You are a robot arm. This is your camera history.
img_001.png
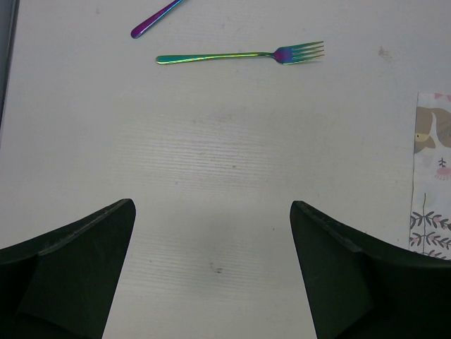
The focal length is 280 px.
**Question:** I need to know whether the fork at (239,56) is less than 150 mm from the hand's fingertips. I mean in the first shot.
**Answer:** Nope

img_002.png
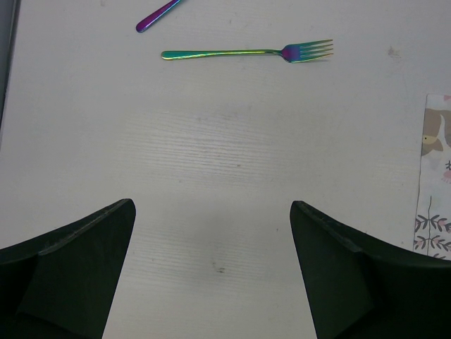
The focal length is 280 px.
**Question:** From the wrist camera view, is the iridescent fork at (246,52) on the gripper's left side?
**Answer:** Nope

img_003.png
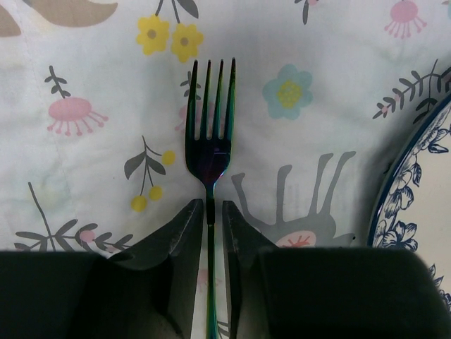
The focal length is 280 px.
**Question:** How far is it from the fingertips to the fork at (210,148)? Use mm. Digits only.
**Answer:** 34

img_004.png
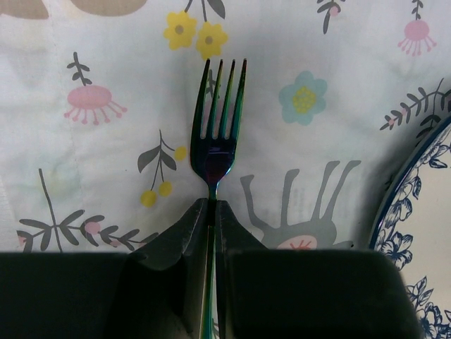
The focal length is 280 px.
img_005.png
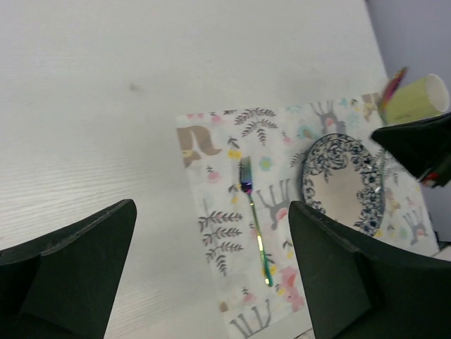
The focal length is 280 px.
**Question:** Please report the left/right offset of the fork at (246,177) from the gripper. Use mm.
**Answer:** right 43

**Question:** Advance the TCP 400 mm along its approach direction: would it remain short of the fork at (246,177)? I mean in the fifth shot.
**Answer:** Nope

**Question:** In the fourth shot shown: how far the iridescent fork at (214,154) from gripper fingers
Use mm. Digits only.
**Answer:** 30

